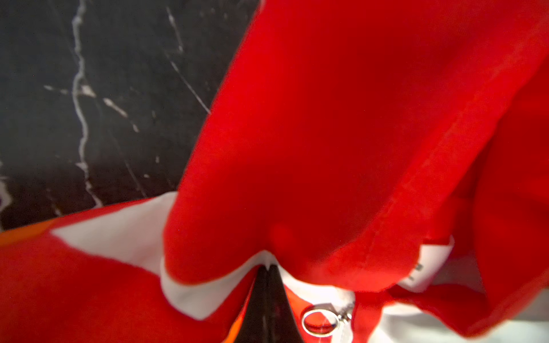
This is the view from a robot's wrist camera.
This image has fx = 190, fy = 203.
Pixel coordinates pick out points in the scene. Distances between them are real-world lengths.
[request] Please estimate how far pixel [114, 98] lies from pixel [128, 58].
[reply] 0.4 inches.
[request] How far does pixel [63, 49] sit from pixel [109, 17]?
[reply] 0.5 inches.
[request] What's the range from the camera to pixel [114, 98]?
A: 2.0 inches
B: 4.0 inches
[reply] A: 2.0 inches
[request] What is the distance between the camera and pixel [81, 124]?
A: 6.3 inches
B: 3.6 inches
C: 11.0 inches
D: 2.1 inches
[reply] D: 2.1 inches
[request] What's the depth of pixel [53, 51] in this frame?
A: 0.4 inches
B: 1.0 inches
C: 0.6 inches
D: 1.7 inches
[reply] D: 1.7 inches
